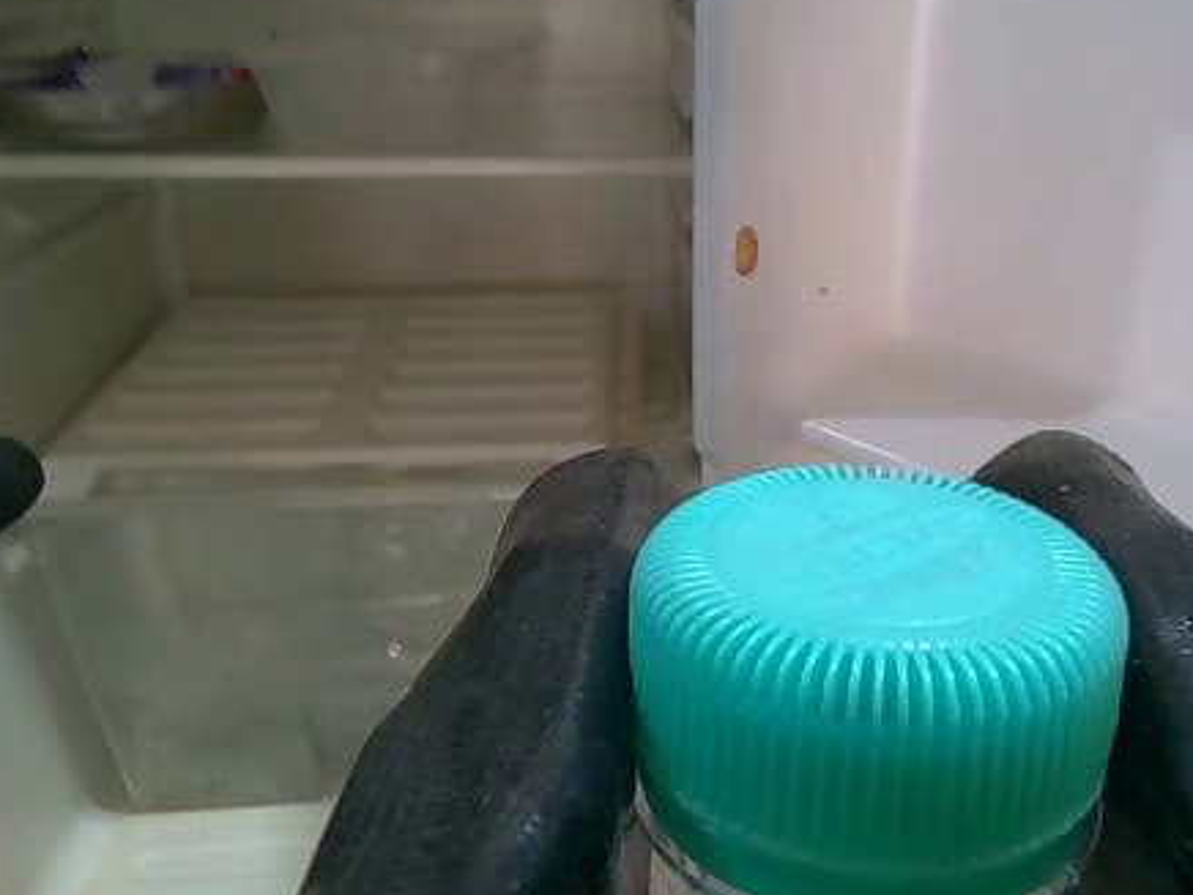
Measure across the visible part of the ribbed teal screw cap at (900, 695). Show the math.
Actual span ≈ 2.9 cm
Endpoints: (636, 695), (1117, 695)
Span in pixels = 1117 - 636 = 481 px
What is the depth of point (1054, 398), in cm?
34.7
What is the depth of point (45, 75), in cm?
55.0
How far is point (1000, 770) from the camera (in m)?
0.060
